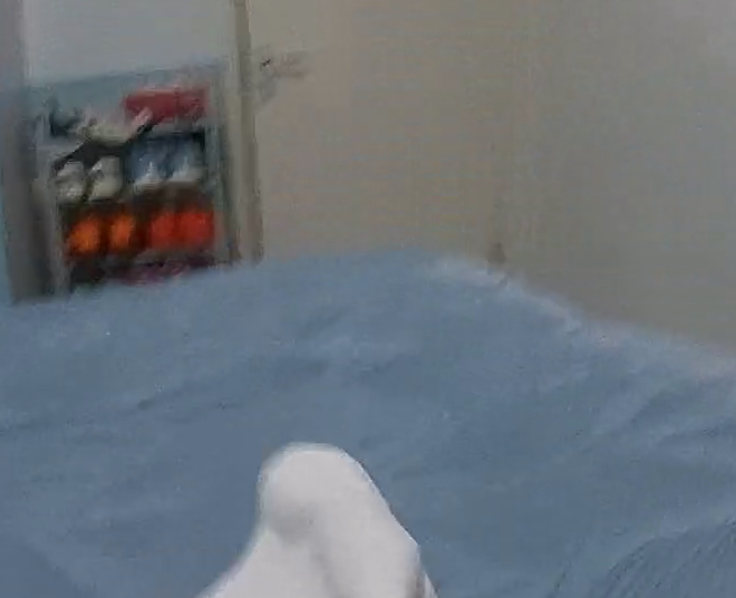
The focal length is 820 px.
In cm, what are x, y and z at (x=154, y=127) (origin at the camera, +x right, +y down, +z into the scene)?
(-59.2, -49.5, 229.6)

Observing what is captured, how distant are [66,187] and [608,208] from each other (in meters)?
1.441

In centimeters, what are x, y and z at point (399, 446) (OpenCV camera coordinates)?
(1.7, 7.8, 44.6)

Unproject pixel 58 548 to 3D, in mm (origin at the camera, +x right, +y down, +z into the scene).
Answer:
(-149, 114, 371)

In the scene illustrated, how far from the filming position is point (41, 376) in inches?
27.31

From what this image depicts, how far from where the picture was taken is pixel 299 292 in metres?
0.867

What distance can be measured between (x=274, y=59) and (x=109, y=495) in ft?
7.149

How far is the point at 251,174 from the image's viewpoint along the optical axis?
2463mm

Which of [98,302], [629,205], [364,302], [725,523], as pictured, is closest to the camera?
[725,523]

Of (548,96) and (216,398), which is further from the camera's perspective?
(548,96)

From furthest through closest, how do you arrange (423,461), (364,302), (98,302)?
(98,302)
(364,302)
(423,461)

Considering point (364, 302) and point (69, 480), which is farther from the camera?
point (364, 302)

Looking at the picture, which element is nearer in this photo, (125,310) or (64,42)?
(125,310)

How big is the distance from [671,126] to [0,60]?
65.14 inches

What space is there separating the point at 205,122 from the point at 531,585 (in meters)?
2.186

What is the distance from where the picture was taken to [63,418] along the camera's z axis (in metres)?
0.566

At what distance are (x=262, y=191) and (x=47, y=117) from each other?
2.198ft

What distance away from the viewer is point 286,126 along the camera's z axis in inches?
97.29

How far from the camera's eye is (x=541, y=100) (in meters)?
2.336

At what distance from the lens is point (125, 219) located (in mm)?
2290

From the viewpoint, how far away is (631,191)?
1.947 m

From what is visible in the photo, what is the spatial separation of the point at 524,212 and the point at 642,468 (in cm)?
213.5

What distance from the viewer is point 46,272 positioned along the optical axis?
7.457 feet
